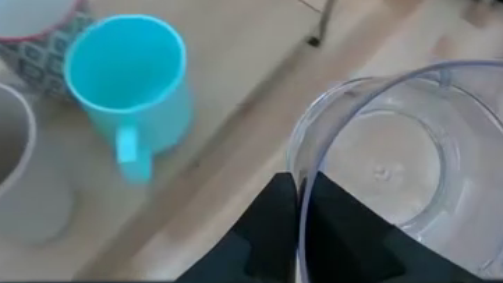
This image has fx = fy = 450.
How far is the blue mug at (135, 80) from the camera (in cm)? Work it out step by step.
Physical size ≈ 11.2 cm
Edges: (99, 22), (176, 143)
Size in pixels = √((176 − 99)² + (143 − 22)²) = 143 px
Distance = focal length × physical size / size in pixels = 450 × 11.2 / 143 = 35.2 cm
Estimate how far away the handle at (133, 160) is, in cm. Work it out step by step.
Physical size ≈ 4.1 cm
Edges: (133, 127), (133, 183)
Size in pixels = 183 − 127 = 56 px
Distance = focal length × physical size / size in pixels = 450 × 4.1 / 56 = 32.9 cm
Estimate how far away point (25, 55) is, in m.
0.33
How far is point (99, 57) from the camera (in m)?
0.35
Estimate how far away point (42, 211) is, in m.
0.30
